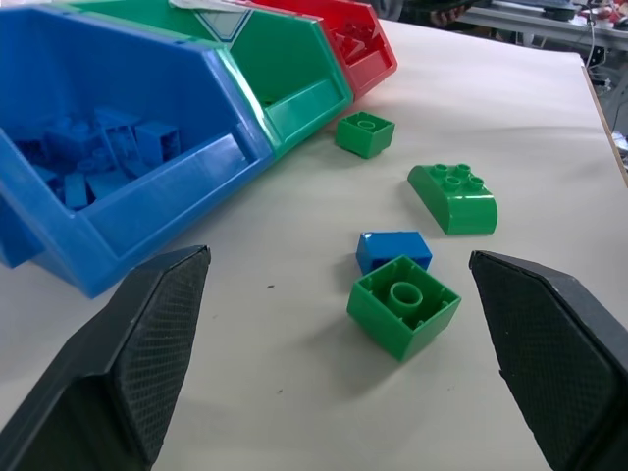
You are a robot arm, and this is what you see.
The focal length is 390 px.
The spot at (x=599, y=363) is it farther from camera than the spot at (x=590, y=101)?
nope
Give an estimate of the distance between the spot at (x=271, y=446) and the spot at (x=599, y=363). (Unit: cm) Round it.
10cm
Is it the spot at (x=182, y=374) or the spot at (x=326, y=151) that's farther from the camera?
the spot at (x=326, y=151)
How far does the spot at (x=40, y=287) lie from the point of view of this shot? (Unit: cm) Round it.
17cm
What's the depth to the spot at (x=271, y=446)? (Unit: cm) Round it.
13cm
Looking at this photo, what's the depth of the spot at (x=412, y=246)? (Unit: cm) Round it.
19cm
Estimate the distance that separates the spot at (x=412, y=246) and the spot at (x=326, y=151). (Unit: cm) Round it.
13cm
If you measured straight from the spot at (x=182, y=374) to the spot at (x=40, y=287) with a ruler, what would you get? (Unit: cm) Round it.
13cm
